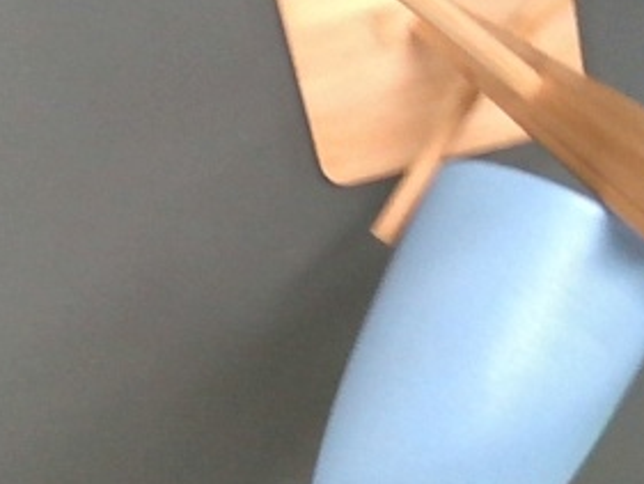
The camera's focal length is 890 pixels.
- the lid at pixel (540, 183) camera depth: not in this picture
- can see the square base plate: yes
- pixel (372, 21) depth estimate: 19.9 inches
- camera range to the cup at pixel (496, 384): 8.9 inches
